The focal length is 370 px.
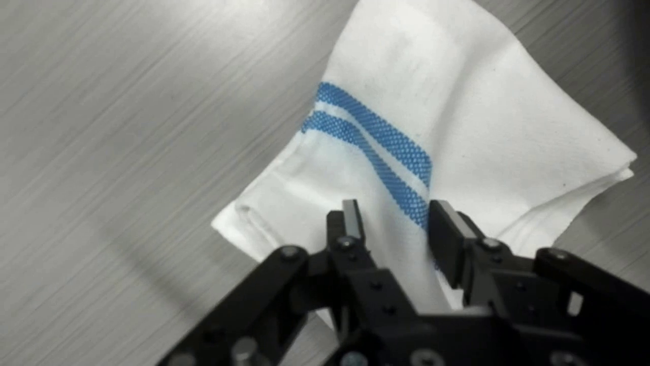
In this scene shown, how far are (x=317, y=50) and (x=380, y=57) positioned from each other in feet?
0.124

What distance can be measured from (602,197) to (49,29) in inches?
12.13

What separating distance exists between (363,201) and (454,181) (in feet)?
0.148

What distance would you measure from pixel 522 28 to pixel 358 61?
0.090 m

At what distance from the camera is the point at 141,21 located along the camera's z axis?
0.190 meters

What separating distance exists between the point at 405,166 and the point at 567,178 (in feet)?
0.269

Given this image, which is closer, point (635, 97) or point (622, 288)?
point (622, 288)

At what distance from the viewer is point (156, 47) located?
19.2 cm

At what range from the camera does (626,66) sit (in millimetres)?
194

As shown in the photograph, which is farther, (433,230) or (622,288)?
(433,230)

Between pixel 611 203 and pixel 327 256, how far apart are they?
0.589ft

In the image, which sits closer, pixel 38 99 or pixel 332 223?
pixel 332 223

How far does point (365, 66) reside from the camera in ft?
0.568

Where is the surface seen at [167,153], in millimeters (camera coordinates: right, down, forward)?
(-86, -17, 202)

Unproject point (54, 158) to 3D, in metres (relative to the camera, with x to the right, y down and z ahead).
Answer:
(-0.148, -0.014, 0.202)

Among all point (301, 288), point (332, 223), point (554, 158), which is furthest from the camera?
point (554, 158)

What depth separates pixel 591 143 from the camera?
17.4cm

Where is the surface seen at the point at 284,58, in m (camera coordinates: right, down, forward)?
(-0.022, -0.065, 0.193)

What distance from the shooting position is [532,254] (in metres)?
0.189

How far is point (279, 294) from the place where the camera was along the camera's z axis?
0.103 m

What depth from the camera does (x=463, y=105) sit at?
178mm

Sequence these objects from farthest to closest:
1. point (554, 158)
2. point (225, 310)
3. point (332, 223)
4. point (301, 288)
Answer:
point (554, 158)
point (332, 223)
point (301, 288)
point (225, 310)

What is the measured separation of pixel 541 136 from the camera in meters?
0.177
